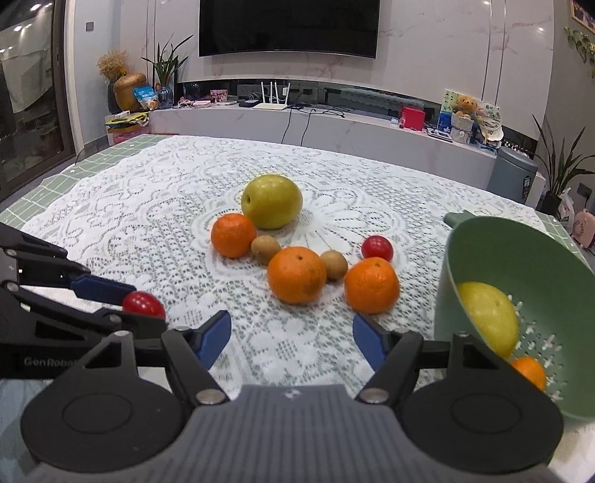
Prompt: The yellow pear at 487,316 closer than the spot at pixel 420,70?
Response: Yes

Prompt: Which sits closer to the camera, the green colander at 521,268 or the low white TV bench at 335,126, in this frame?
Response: The green colander

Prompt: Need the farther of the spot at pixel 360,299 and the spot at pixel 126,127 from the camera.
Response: The spot at pixel 126,127

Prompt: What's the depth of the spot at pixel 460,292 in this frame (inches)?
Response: Roughly 6.5 inches

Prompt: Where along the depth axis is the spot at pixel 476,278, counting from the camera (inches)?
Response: Roughly 8.6 inches

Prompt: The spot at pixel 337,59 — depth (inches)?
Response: Roughly 55.4 inches

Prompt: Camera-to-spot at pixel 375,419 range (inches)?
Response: Roughly 1.9 inches

